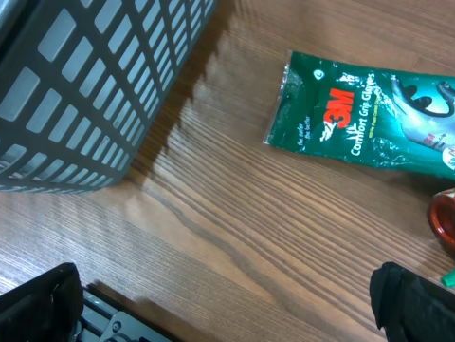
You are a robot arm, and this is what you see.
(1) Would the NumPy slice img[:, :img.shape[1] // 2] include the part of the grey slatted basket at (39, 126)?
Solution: yes
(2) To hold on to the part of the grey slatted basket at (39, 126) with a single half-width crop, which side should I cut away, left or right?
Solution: right
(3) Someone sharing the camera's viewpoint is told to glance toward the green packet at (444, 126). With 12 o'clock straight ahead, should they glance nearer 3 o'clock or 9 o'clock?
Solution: 3 o'clock
